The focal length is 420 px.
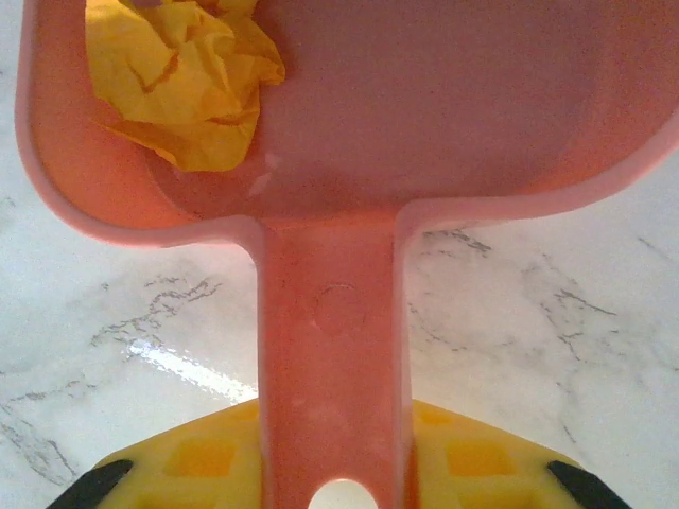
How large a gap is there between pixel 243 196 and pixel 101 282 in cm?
5.0

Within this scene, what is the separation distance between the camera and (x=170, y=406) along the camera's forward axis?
0.383 ft

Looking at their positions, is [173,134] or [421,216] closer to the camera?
[421,216]

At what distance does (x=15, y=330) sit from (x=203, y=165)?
0.262 ft

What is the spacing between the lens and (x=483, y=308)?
0.103m

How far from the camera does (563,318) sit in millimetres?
100

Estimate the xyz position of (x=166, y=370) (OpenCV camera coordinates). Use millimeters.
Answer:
(-49, 32, 117)

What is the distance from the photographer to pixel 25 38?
9.3 cm

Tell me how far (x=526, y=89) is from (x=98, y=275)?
0.125 metres

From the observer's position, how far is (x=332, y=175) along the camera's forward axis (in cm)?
10.6

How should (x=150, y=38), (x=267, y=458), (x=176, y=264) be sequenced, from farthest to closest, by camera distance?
(x=176, y=264) → (x=150, y=38) → (x=267, y=458)

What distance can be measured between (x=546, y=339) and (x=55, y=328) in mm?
136

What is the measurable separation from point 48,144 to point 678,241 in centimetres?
14.4

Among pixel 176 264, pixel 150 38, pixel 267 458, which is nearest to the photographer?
pixel 267 458

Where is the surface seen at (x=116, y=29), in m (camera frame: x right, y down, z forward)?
(-0.051, -0.052, 0.094)

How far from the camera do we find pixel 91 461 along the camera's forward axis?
0.121 meters

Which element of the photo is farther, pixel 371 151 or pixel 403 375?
pixel 371 151

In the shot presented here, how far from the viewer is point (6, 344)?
0.411ft

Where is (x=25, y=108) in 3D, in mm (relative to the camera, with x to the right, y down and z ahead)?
(-68, -32, 90)

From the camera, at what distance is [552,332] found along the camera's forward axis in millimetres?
100

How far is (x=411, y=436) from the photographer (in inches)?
2.76

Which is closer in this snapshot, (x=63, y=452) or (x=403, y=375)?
(x=403, y=375)

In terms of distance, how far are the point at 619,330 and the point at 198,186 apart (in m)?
0.111
